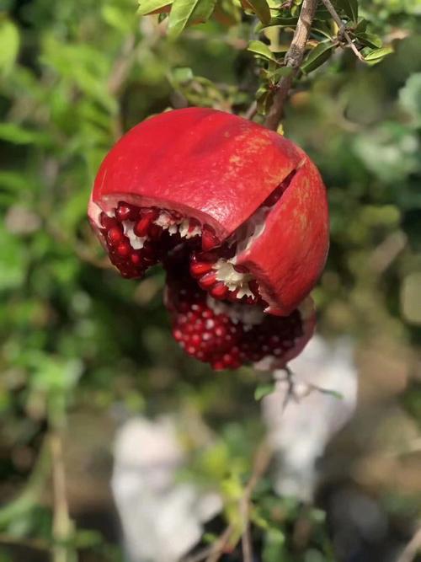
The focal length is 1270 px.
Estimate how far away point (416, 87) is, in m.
0.600
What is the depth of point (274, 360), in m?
0.542
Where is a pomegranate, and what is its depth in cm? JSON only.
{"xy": [217, 232], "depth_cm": 45.2}
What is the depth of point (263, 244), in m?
0.446
